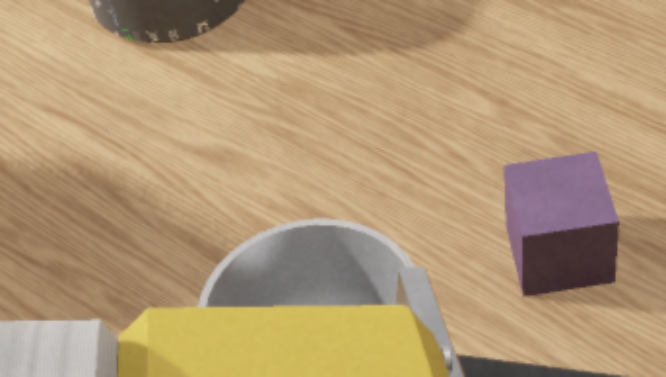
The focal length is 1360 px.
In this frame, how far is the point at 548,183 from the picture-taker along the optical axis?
573mm

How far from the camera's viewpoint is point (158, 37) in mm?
713

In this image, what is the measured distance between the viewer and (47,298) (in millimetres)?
616

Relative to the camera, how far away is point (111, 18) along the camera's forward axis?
714mm

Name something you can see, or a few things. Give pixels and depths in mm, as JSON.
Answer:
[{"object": "block", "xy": [560, 224], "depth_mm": 557}]

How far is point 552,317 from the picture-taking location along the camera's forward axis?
0.58 meters

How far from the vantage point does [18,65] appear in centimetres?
72.4
